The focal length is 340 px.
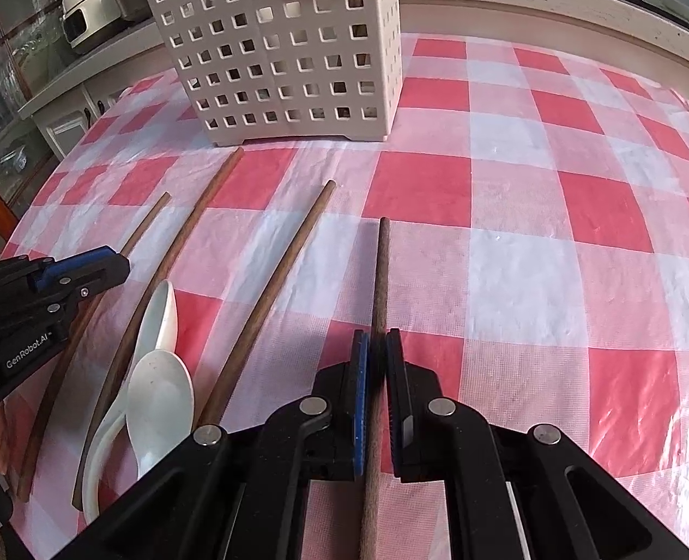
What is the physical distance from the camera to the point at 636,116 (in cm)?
19.4

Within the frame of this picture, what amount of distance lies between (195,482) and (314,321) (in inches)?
3.72

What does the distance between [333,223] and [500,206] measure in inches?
3.52

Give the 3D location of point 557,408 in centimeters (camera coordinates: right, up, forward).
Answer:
(8.2, -5.2, 10.6)

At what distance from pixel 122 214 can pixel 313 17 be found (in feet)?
0.646

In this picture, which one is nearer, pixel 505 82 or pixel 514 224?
pixel 514 224

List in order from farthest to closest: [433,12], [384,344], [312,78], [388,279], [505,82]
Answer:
[433,12]
[505,82]
[312,78]
[388,279]
[384,344]

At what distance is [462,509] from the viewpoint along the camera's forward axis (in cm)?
4.9

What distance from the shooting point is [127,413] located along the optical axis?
0.372ft

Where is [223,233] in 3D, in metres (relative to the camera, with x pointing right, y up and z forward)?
(-0.070, 0.026, 0.184)

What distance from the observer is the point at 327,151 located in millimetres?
208

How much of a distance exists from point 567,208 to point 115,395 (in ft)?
0.867

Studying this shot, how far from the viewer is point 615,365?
0.352 ft

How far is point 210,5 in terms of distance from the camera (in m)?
0.137

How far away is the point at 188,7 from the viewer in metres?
0.135

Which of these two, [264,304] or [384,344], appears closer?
[384,344]

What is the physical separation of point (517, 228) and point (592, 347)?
0.071m

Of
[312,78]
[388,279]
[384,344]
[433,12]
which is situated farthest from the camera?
[433,12]

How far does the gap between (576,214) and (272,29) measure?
7.85 inches

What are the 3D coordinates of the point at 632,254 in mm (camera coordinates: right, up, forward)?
(153, 11, 131)

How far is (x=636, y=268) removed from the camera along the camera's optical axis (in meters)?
0.127

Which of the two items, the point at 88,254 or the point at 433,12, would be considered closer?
the point at 88,254

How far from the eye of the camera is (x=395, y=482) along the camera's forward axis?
0.346 ft
